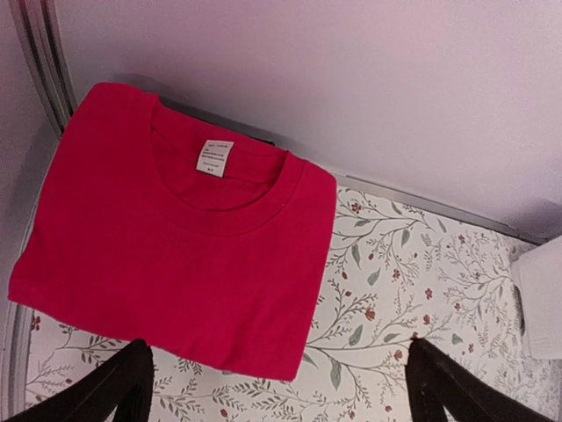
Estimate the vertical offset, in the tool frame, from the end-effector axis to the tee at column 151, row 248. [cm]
down: 3.6
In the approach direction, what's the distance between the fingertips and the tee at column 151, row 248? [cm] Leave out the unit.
12.1
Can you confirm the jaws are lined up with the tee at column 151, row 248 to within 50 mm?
no
